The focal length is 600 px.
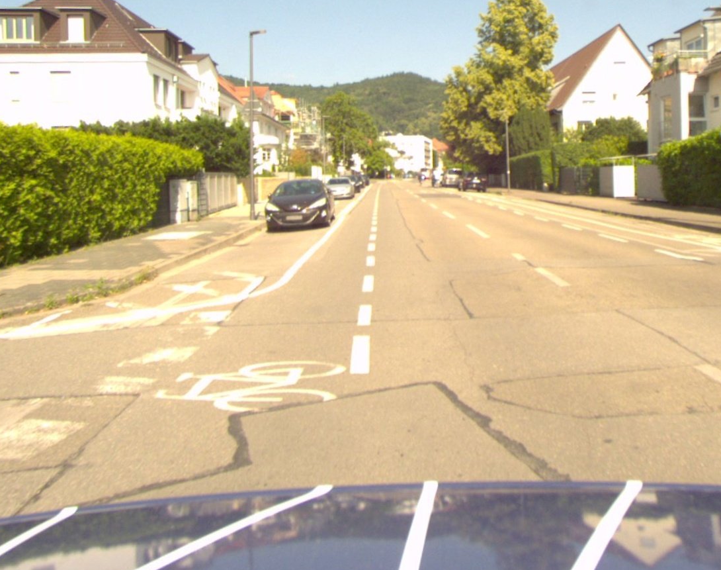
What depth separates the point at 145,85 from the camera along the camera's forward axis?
108 feet

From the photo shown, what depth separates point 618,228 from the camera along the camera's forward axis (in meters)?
16.8

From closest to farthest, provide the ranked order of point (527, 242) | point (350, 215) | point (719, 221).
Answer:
1. point (527, 242)
2. point (719, 221)
3. point (350, 215)

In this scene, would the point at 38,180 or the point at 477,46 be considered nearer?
the point at 38,180

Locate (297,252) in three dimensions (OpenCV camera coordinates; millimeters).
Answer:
(-1222, -738, 13039)

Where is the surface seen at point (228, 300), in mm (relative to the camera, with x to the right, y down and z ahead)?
(-1704, 153, 8559)

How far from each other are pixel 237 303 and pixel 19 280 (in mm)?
4297

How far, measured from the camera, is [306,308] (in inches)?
302

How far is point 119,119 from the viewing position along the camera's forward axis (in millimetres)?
33177

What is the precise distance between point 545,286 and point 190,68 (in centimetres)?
3863

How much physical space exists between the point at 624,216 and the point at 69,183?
676 inches

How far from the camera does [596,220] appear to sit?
19342 mm

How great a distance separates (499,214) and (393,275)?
13397 mm

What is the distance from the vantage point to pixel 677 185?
20738 mm

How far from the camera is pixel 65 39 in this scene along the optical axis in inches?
1343

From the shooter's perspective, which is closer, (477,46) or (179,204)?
(179,204)

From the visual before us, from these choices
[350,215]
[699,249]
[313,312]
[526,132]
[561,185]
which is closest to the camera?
[313,312]

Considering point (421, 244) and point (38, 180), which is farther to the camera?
point (421, 244)

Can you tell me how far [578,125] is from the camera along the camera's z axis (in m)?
49.9

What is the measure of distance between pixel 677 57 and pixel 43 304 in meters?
29.4

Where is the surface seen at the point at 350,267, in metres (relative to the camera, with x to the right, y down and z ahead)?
(-0.09, -0.34, 10.49)

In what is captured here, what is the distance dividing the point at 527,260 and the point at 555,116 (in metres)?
51.2

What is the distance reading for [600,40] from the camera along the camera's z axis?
182 feet
